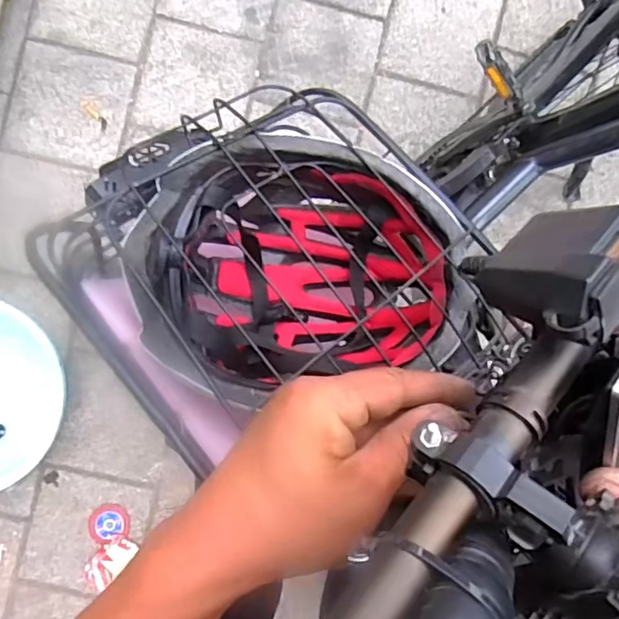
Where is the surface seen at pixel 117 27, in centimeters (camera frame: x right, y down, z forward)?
(-40.7, -59.9, 120.2)

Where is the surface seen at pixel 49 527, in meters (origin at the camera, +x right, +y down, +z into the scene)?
(-0.542, 0.455, 1.181)

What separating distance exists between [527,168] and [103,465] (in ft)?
3.278

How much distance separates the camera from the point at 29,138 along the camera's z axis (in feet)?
3.884

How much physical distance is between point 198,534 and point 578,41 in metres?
0.996

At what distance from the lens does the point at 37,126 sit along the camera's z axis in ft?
3.903

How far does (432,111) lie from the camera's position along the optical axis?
4.110 feet

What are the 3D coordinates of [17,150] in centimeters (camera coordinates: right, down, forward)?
(-60.7, -33.0, 117.7)

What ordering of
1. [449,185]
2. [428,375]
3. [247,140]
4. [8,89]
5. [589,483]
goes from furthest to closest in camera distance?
[8,89] > [449,185] > [247,140] > [428,375] > [589,483]

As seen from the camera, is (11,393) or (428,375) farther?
(11,393)

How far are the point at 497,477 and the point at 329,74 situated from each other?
117.5cm

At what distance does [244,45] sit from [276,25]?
0.082m

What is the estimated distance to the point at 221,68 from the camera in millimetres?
1221

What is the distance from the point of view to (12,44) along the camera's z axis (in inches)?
47.00

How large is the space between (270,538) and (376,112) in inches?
44.91

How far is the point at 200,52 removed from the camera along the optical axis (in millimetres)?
1216

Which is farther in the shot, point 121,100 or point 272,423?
point 121,100

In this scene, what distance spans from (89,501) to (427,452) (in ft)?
3.771

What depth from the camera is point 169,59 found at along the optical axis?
3.981 feet

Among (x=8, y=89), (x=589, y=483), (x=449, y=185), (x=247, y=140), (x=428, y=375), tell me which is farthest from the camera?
(x=8, y=89)

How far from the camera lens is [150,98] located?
1.210 meters

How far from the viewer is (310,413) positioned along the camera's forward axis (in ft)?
0.849

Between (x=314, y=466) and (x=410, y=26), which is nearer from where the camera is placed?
(x=314, y=466)
